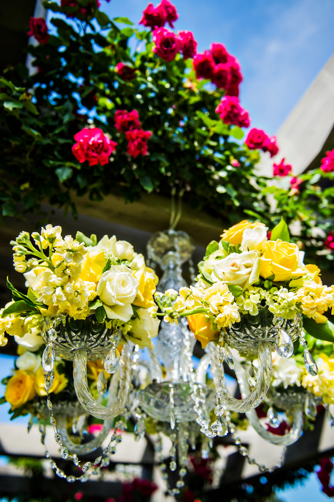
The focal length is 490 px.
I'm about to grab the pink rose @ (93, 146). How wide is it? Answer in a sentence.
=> A gripper closing on the pink rose @ (93, 146) needs an opening of about 77 millimetres.
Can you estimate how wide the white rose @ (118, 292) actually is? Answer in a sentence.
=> The estimated width of the white rose @ (118, 292) is 55 millimetres.
